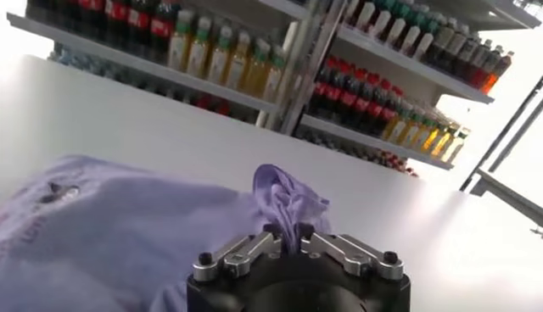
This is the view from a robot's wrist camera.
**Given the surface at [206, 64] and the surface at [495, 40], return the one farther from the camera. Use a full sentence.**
Between the surface at [495, 40] and the surface at [206, 64], the one that lies farther from the camera is the surface at [495, 40].

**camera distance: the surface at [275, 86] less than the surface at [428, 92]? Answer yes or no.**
Yes.

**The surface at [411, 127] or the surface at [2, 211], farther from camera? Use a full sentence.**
Comparing the surface at [2, 211] and the surface at [411, 127], the more distant object is the surface at [411, 127].

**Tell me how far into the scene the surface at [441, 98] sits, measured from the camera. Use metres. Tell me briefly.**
The depth at the surface at [441, 98] is 1.60 metres.

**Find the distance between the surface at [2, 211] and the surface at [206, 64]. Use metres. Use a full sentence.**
A string stretched from the surface at [2, 211] to the surface at [206, 64] would measure 0.92 metres.

